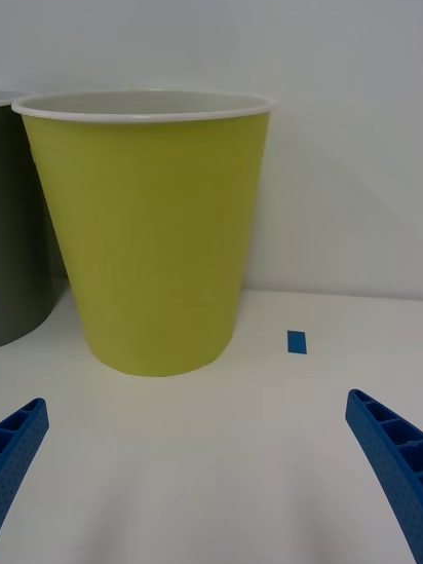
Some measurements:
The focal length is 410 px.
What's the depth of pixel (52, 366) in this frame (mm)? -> 381mm.
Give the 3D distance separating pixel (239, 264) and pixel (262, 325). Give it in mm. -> 112mm.
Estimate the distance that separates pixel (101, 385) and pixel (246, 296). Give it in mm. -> 220mm.
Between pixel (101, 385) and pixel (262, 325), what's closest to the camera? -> Pixel (101, 385).
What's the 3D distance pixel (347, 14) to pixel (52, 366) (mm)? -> 428mm.
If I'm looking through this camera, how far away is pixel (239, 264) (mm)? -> 368mm.
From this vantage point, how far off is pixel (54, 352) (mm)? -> 398mm.
